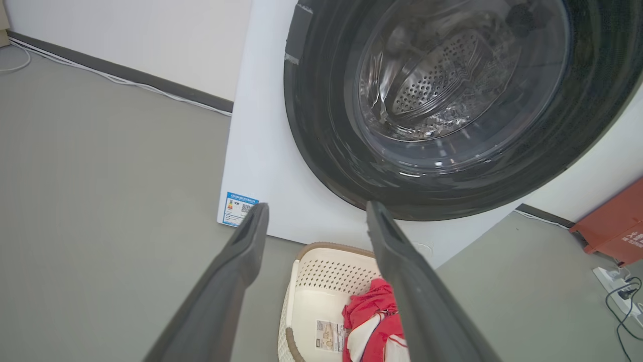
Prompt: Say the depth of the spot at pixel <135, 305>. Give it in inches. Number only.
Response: 16.5

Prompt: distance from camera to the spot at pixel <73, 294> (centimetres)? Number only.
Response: 39.5

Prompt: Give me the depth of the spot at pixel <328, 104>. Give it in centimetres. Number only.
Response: 36.6

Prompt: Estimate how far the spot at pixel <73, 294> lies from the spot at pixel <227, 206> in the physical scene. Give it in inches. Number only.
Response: 11.7

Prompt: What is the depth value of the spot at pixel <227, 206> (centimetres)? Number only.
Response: 53.0

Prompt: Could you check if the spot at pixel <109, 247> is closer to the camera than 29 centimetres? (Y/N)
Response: N

